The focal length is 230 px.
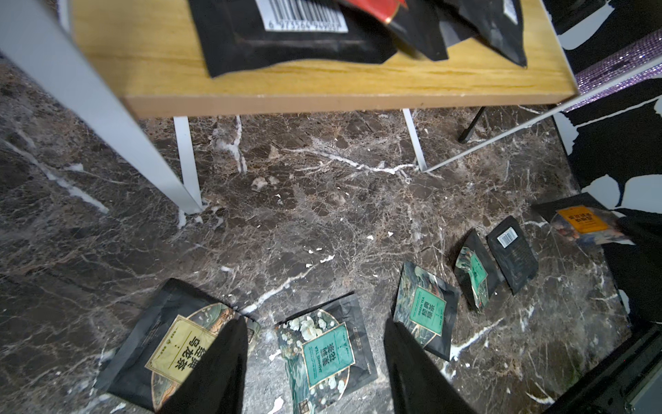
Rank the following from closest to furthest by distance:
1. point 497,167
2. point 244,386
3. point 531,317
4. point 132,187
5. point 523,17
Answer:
point 244,386 < point 523,17 < point 132,187 < point 531,317 < point 497,167

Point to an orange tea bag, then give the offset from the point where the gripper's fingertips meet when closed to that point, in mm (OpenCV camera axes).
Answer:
(580,219), offset (410, -22, 277)

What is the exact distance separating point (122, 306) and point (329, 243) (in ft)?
0.591

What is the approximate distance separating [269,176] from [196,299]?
12.3cm

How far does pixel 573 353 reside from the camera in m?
0.353

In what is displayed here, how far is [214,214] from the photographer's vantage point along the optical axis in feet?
0.713

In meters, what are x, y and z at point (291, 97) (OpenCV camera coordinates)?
(-0.013, -0.036, 0.087)

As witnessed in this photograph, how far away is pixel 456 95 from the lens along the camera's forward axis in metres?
0.122

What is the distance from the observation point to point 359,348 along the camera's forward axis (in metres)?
0.236

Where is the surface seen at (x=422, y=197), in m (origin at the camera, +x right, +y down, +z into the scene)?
(0.131, -0.005, 0.313)

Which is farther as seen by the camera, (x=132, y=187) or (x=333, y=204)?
(x=333, y=204)

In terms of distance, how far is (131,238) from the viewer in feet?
0.628

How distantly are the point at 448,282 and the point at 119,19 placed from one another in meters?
0.352

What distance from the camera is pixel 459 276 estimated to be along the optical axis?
29.9 centimetres

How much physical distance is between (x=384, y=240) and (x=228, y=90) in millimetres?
238

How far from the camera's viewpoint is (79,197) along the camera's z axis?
185 mm

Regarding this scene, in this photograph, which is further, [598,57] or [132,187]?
[598,57]

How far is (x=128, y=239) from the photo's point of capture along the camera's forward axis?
19.0cm
